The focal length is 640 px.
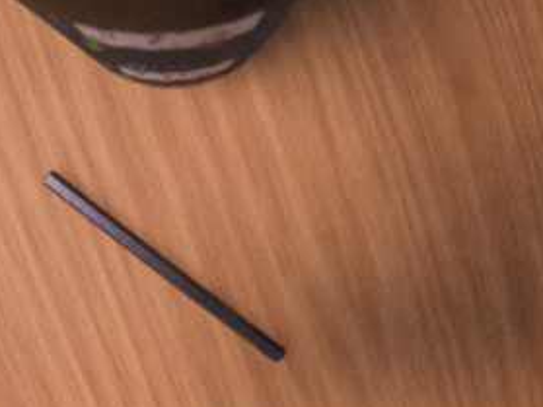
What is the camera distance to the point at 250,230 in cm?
17.9

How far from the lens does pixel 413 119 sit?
0.181 meters

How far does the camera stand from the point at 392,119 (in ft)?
0.592

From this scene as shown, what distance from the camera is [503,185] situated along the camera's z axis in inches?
7.37
